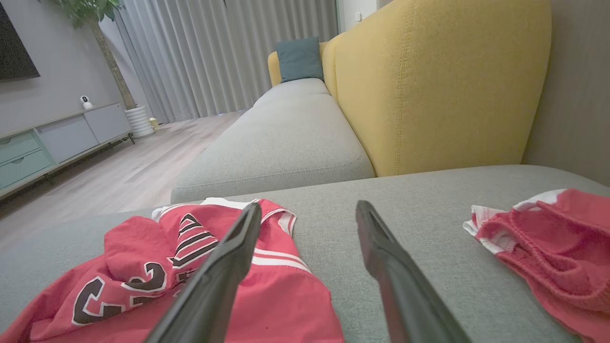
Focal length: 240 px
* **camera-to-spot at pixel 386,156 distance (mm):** 556
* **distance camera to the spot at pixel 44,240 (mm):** 418
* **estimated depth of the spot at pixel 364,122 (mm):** 693
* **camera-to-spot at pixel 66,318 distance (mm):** 198
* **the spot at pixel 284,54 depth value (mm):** 2491
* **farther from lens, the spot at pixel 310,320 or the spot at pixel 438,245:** spot at pixel 438,245
